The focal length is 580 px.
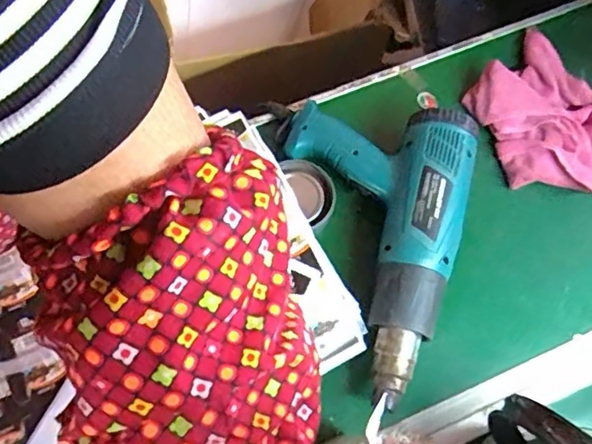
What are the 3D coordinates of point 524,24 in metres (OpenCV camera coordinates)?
(0.270, -0.234, 0.694)

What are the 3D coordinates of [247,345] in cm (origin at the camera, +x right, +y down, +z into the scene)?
(-1.9, 4.9, 23.3)

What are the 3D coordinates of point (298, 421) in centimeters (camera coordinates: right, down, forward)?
(0.1, 9.8, 28.6)

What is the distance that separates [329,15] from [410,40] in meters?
0.194

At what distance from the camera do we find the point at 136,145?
0.679ft

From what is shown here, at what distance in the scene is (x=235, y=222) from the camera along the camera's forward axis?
0.214 metres

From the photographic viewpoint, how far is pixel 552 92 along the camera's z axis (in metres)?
0.632

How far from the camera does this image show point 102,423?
8.48 inches

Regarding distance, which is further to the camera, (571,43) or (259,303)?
(571,43)

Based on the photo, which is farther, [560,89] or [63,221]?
[560,89]

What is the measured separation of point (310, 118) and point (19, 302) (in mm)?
331

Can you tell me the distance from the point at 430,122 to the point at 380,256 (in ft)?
0.443

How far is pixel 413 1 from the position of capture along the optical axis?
3.365 ft

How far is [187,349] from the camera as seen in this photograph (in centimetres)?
21.2

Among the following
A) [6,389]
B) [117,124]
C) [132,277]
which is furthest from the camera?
[6,389]

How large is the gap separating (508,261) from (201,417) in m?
0.481

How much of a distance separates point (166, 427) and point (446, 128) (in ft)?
1.330

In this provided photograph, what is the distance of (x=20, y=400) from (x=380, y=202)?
0.367 m

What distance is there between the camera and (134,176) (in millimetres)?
207

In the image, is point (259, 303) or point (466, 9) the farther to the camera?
point (466, 9)

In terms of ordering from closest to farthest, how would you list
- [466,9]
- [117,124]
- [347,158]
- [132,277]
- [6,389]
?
[132,277]
[117,124]
[6,389]
[347,158]
[466,9]

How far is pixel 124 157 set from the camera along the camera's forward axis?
0.206 m

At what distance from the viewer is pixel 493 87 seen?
0.613 metres
